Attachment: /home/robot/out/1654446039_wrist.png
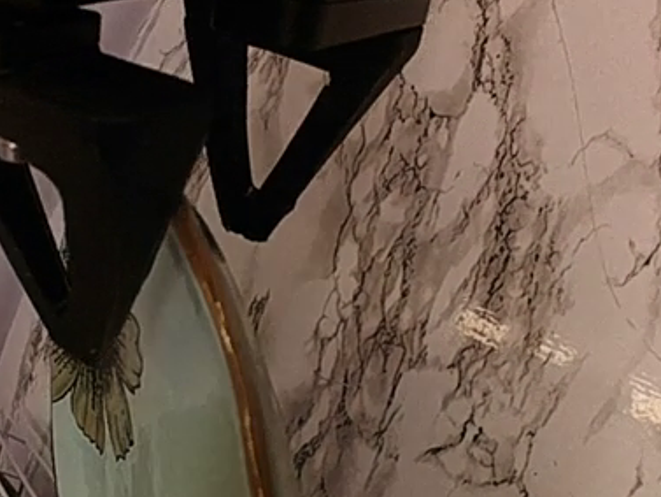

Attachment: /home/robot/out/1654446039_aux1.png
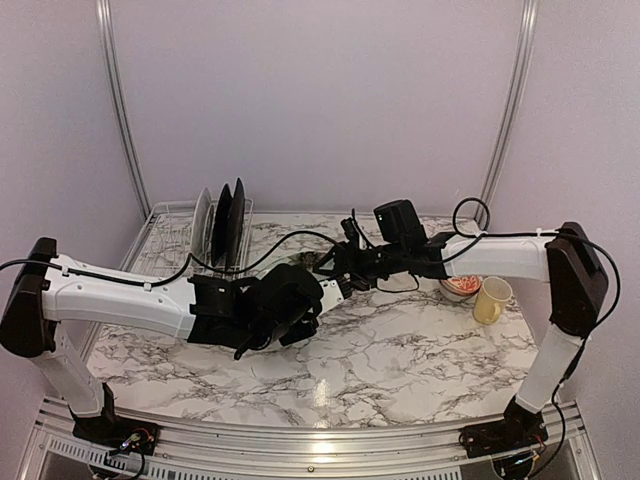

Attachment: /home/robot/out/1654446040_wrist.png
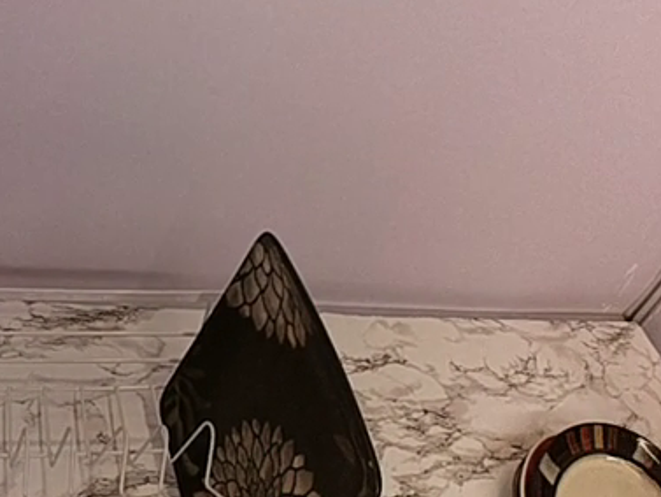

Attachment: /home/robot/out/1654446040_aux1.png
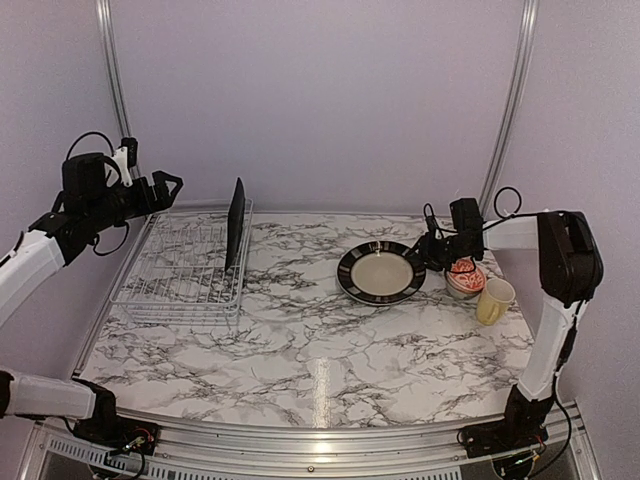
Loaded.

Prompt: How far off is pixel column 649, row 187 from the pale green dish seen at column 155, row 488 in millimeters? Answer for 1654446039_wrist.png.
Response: 219mm

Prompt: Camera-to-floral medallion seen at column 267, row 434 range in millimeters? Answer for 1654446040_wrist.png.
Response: 338mm

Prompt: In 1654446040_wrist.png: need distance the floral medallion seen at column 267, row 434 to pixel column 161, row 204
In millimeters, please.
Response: 264mm

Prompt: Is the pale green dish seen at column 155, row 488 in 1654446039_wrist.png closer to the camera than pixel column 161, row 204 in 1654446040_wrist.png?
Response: Yes

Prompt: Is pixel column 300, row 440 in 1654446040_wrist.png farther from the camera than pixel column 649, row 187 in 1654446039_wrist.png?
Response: Yes

